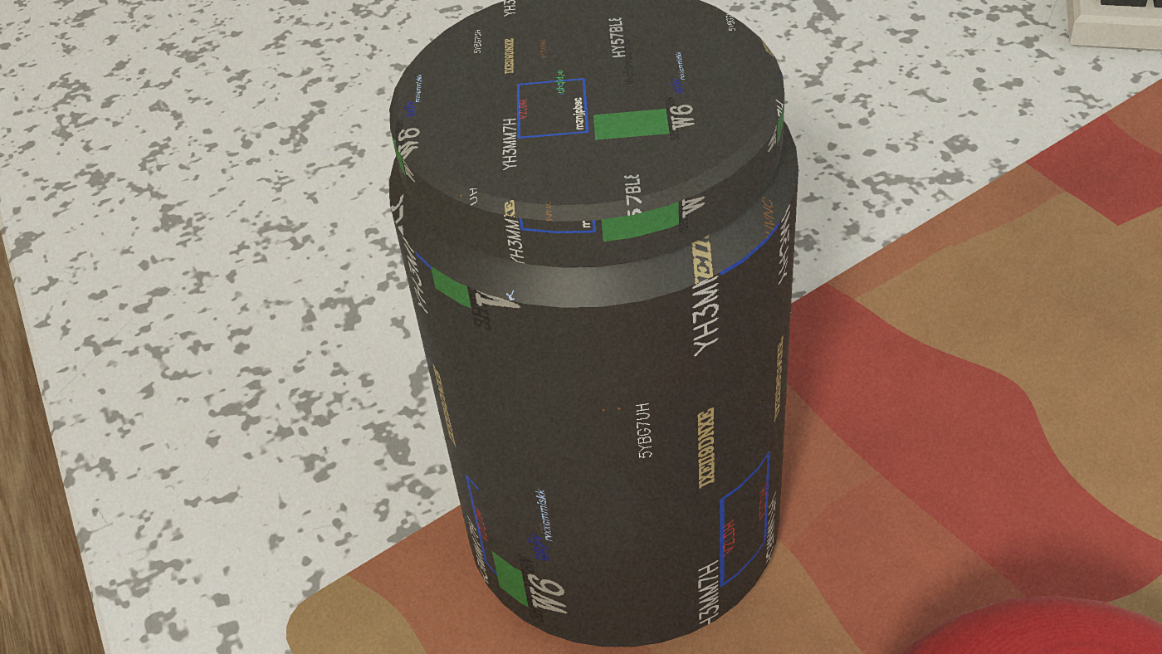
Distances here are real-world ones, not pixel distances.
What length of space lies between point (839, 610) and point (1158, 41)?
28.2 centimetres

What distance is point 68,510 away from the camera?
1472mm

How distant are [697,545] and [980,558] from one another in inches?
3.48

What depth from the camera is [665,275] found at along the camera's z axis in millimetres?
239

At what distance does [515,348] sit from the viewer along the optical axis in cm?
25.1

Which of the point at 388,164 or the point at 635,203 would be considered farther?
the point at 388,164

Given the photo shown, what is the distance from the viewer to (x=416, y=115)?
25.0 centimetres

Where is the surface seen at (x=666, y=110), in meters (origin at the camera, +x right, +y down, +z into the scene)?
(0.016, -0.041, 0.245)

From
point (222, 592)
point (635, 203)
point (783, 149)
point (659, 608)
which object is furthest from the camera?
point (222, 592)

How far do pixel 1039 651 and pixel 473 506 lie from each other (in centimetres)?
13.3

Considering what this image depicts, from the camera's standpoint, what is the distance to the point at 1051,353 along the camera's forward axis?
0.388 m

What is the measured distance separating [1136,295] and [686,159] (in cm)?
22.8

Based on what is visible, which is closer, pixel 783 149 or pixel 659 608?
pixel 783 149

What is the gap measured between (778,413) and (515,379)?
71 mm

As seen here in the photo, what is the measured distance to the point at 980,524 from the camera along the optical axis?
1.140 feet

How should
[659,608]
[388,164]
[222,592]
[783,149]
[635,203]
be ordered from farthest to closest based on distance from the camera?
[388,164] → [222,592] → [659,608] → [783,149] → [635,203]

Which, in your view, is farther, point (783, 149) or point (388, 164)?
point (388, 164)

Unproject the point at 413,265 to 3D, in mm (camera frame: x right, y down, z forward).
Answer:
(-33, -12, 259)

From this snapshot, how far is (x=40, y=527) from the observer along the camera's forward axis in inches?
57.39

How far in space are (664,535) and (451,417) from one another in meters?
0.055

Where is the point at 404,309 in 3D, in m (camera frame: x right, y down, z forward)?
(-0.058, -0.006, 0.425)

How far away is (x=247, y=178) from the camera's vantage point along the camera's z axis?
48.0 centimetres

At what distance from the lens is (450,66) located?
0.857ft
